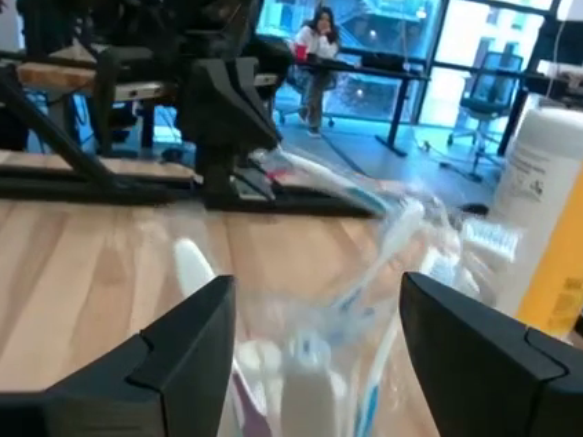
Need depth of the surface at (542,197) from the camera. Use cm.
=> roughly 38.2 cm
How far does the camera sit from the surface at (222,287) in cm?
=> roughly 9.7 cm
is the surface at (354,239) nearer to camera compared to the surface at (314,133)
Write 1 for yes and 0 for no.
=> 1
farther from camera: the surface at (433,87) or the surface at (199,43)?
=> the surface at (433,87)
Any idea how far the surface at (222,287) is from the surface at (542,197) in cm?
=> roughly 36.7 cm
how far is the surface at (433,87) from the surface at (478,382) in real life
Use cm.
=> roughly 504.4 cm
